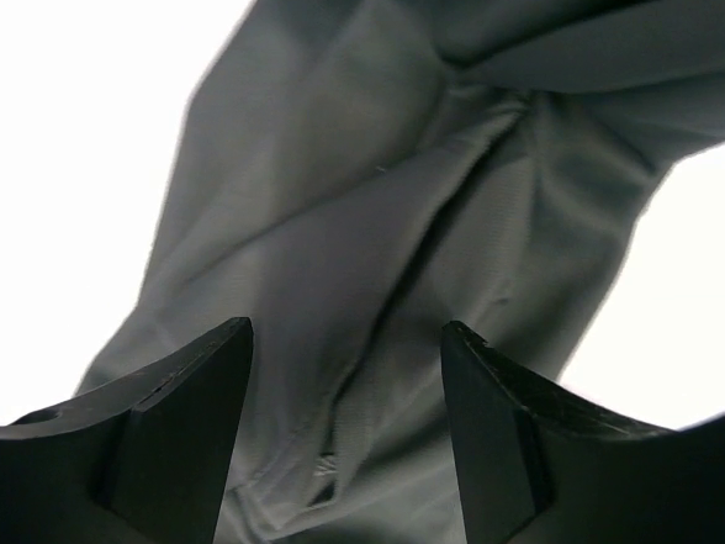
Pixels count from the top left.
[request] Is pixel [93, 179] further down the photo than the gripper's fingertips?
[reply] No.
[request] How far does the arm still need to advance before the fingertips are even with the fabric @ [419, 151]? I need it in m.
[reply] 0.049 meters.
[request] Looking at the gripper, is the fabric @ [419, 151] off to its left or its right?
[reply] Right.
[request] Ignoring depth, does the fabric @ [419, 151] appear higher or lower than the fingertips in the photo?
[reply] Higher.
